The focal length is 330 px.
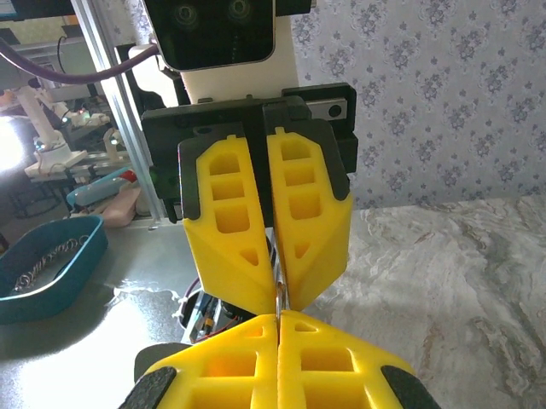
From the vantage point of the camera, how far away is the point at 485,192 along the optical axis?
72.9 centimetres

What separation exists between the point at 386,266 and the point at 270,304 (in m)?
0.488

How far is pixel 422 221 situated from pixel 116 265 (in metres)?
0.603

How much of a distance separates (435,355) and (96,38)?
739mm

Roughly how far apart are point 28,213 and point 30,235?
294.7 centimetres

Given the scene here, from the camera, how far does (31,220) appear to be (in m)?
2.912

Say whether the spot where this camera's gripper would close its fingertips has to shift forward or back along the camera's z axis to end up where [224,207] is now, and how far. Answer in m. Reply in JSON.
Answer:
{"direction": "forward", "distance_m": 0.018}

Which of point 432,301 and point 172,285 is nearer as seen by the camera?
point 432,301

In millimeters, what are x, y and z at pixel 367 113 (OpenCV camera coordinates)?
(186, -182, 664)

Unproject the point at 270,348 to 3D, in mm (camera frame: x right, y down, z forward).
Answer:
(-1, 31, 71)

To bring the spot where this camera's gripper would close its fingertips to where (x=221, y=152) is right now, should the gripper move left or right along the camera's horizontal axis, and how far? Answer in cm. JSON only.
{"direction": "left", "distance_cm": 2.1}

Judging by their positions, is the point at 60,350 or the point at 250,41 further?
the point at 60,350

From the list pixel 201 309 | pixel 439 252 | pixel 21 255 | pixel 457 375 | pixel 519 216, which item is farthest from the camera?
pixel 21 255

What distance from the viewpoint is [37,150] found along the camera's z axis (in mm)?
1156

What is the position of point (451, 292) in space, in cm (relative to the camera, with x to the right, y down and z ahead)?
(25.6, 12.7, 47.7)

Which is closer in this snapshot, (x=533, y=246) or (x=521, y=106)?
(x=533, y=246)

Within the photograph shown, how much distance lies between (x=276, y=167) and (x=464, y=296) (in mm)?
461

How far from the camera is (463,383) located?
1.197 feet

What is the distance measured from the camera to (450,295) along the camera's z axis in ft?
1.553

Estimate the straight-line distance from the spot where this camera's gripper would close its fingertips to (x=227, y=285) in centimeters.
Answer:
2.3

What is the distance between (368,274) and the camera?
53.5 centimetres

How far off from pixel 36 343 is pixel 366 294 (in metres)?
0.507

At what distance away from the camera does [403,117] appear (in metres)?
0.662

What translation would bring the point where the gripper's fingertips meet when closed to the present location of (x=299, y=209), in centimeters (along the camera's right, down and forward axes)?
(0.8, -3.4, 2.2)

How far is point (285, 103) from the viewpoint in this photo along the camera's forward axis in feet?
0.472

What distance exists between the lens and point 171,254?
0.658m

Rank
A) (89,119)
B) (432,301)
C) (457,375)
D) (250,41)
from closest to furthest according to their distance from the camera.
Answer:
1. (250,41)
2. (457,375)
3. (432,301)
4. (89,119)
